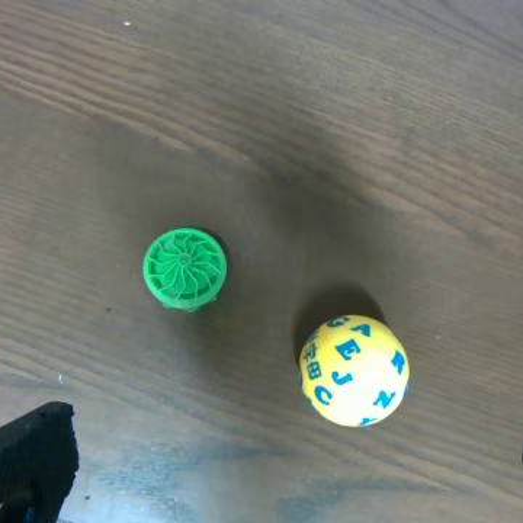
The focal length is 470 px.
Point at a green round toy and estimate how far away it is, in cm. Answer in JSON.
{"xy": [185, 256], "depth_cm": 30.0}
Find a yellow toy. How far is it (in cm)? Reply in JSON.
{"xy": [353, 356], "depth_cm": 26.1}
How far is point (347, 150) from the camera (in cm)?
37.6
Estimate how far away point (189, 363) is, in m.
0.31
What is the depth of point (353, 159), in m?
0.37
